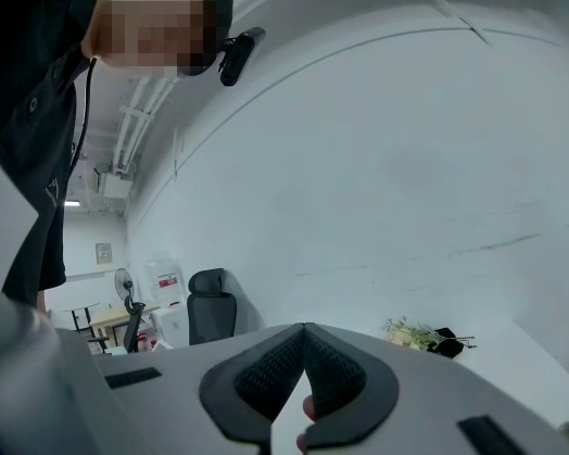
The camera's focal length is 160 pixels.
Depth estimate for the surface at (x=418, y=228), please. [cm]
45.8 centimetres

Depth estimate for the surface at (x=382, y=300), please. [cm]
50.9 centimetres

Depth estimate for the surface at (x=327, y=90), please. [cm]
67.4 centimetres

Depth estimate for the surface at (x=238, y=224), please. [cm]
95.3 centimetres

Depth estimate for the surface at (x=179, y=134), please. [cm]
164.2 centimetres

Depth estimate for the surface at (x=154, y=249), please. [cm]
197.0 centimetres

